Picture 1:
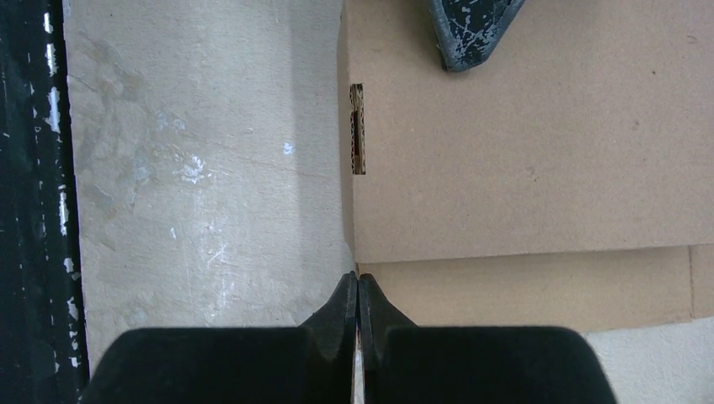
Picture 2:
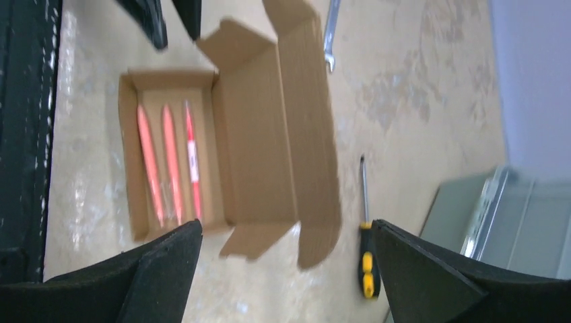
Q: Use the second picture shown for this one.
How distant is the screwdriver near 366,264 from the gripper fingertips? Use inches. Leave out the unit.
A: 11.4
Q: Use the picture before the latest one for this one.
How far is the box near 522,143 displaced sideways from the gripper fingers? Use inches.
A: right by 2.3
